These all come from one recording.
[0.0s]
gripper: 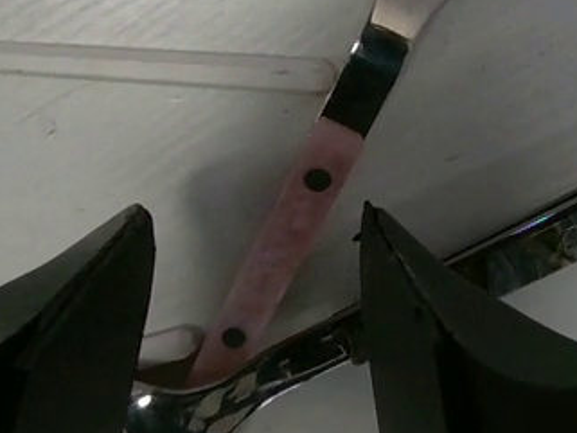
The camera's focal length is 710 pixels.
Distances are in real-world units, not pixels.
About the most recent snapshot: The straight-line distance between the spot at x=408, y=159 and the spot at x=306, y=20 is 4 cm.
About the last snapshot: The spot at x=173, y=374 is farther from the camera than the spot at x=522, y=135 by 3 cm.
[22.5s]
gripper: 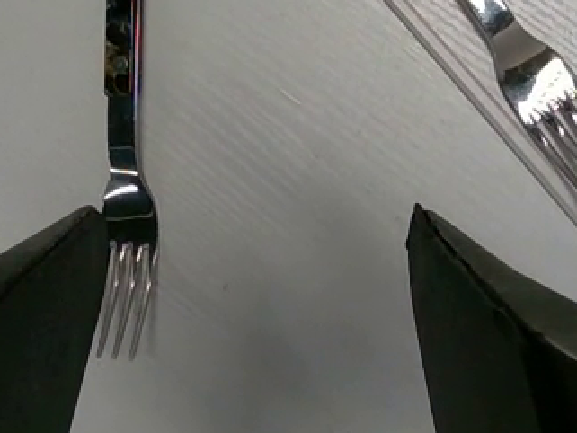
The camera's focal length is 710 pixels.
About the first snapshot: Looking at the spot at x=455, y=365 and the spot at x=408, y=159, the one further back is the spot at x=408, y=159.
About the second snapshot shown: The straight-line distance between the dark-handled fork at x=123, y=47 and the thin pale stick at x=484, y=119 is 14 cm.
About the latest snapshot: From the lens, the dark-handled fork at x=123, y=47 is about 26 cm away.
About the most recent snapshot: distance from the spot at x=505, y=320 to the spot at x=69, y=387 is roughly 8 cm
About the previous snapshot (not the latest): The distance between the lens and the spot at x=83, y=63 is 16 cm.
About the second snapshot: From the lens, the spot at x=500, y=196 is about 26 cm away.
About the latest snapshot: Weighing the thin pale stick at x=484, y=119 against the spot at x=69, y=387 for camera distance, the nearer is the spot at x=69, y=387.
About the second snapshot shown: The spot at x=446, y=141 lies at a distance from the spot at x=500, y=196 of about 3 cm.
